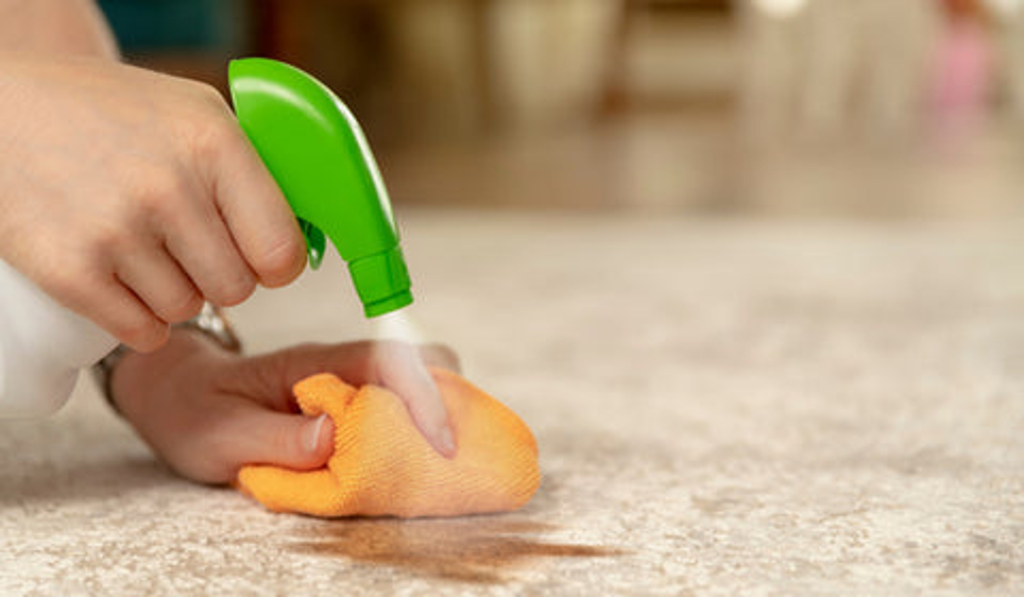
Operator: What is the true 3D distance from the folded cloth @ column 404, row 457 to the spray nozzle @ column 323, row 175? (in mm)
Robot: 127
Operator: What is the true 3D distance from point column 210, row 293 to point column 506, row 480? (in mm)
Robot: 150
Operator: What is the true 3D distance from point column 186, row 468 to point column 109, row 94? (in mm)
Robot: 186
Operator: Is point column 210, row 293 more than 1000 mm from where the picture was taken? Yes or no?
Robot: No
